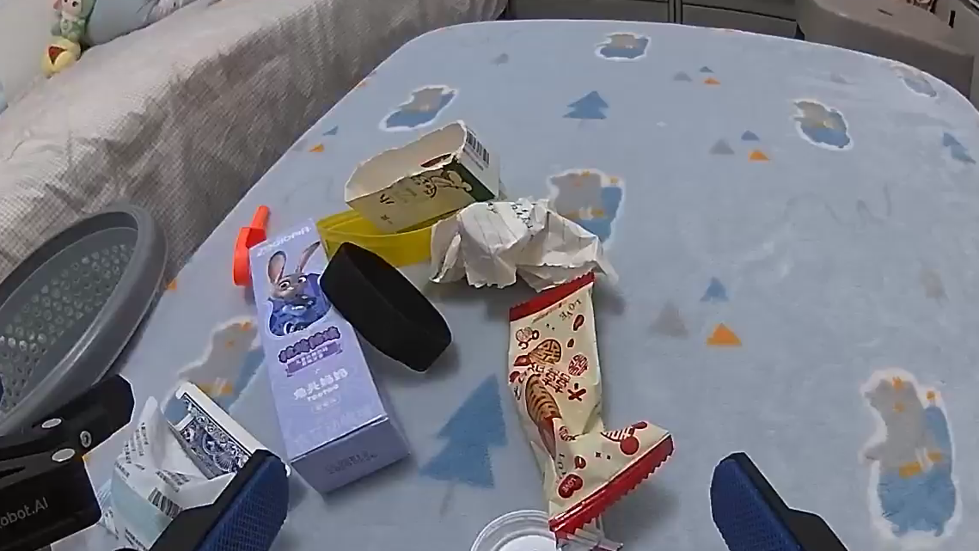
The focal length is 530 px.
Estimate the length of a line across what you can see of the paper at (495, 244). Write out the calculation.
True span ~ 8.2 cm
Endpoints: (431, 244), (601, 244)
Span in pixels = 601 - 431 = 170 px
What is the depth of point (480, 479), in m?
0.20
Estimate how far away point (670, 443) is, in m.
0.16
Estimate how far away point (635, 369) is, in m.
0.23
